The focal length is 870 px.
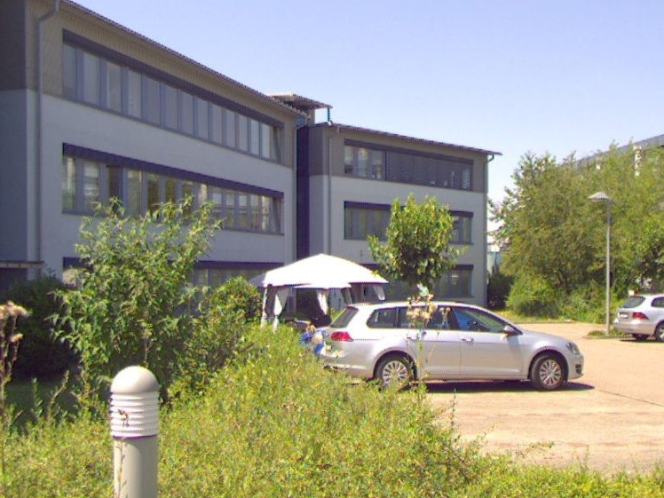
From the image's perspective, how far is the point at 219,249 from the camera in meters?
35.5

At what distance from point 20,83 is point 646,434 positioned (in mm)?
19764

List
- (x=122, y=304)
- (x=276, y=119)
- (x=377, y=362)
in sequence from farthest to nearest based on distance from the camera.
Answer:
(x=276, y=119) > (x=377, y=362) > (x=122, y=304)

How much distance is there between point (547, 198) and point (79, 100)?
2587cm

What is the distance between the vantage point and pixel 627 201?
41547 millimetres

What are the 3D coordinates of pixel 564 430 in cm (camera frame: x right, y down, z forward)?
(262, 197, 982)

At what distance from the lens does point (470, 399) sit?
12.6 metres

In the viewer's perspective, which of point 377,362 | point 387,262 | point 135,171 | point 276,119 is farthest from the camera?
point 276,119

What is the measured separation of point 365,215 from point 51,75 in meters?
25.3

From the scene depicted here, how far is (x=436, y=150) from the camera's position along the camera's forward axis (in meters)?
53.1

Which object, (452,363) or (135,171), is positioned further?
(135,171)

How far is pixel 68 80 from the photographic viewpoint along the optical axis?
26.5 m

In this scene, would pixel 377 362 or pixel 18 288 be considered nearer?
pixel 377 362

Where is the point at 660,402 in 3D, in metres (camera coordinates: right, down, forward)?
(4.63, 2.09, 12.34)

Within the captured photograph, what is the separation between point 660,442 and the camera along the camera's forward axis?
29.7 feet

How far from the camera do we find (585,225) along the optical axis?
4461cm

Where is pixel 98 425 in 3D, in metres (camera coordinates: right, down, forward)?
(-4.36, 3.17, 16.20)

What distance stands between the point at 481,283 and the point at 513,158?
41.5 ft

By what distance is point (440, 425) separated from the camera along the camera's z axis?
1007 cm

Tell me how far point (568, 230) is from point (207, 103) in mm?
19667

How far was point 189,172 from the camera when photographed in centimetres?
3294

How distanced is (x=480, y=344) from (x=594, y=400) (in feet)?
7.79

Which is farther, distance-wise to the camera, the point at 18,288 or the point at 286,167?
the point at 286,167
